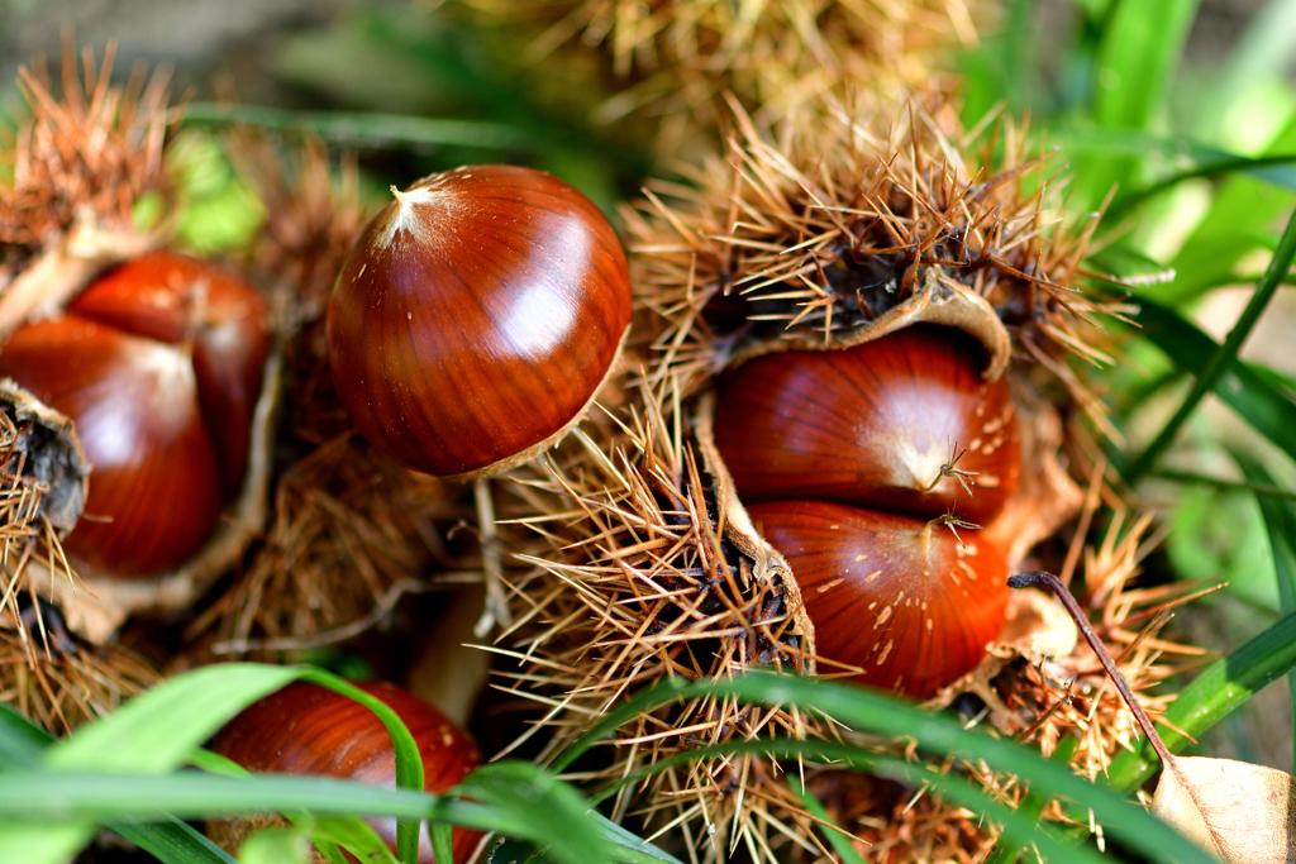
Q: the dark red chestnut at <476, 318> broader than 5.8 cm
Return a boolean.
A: False
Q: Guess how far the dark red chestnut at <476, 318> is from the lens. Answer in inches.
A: 3.7 in
